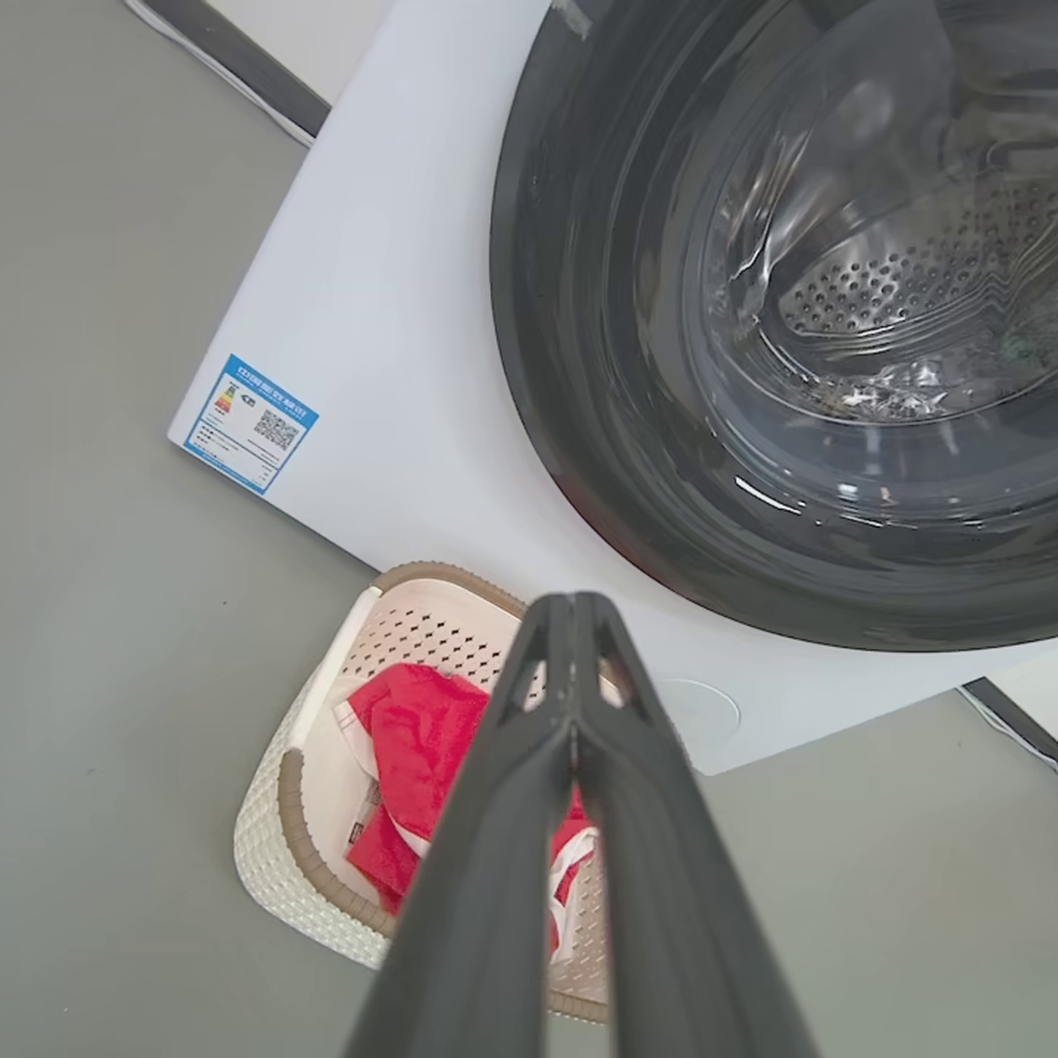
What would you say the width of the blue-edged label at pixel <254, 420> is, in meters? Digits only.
0.07
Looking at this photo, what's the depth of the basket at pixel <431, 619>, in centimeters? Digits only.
53
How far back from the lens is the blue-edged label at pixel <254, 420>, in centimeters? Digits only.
52
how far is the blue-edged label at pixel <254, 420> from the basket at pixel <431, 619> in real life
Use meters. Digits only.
0.19
